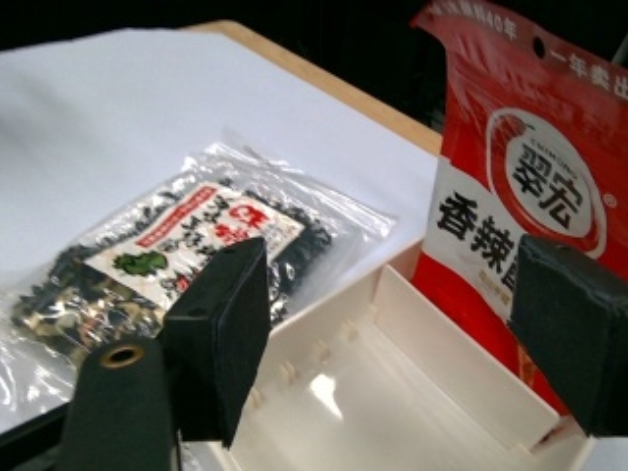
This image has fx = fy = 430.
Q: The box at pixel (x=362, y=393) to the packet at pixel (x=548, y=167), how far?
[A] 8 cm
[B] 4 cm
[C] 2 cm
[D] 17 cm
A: [D]
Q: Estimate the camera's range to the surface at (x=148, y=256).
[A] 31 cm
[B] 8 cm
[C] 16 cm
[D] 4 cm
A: [A]
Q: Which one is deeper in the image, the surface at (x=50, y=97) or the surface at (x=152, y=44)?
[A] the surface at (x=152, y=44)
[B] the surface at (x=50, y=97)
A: [A]
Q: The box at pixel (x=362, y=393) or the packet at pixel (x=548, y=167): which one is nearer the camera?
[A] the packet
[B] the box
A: [A]
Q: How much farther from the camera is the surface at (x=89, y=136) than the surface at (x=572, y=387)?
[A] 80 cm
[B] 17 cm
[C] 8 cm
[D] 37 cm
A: [D]
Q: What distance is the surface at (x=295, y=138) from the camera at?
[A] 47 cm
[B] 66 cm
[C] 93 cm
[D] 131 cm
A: [A]
